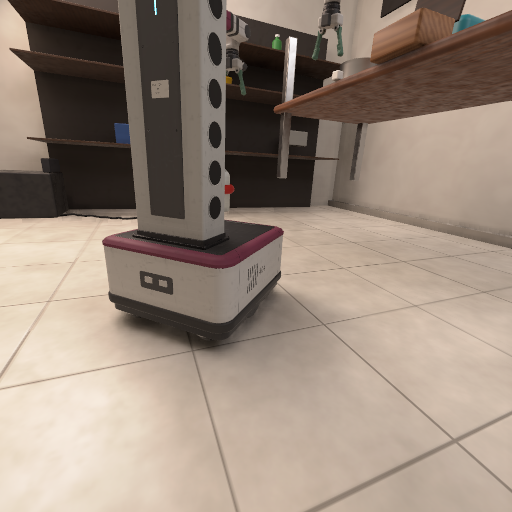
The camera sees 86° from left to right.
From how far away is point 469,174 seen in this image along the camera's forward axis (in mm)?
2028

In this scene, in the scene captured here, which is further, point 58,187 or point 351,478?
point 58,187

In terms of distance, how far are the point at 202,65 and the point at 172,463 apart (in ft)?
2.27

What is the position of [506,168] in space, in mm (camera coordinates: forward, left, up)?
(1820, -1672, 584)

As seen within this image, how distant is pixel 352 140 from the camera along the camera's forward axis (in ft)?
10.20

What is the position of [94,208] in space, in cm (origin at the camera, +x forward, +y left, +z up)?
(245.6, 145.5, 42.8)

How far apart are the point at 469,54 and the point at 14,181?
2505mm

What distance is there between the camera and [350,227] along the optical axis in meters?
2.21

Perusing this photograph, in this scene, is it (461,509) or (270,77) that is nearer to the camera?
(461,509)

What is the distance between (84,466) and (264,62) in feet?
9.69

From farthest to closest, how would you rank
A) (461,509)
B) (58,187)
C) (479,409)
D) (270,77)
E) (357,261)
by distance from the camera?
(270,77) → (58,187) → (357,261) → (479,409) → (461,509)

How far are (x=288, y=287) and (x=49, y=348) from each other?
733mm

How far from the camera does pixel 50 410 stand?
0.49m

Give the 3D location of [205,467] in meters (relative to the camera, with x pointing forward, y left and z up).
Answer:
(0.406, 0.075, -0.315)

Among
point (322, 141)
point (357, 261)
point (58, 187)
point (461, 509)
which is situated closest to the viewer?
point (461, 509)

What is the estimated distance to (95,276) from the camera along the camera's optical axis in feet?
3.45

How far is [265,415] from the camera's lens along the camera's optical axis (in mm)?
496

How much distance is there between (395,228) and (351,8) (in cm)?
247.4

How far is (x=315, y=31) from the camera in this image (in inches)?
110.89

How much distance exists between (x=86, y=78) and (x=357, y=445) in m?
2.86

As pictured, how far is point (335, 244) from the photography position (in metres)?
1.68

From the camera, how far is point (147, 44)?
555 mm

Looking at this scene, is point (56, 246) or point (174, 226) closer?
point (174, 226)
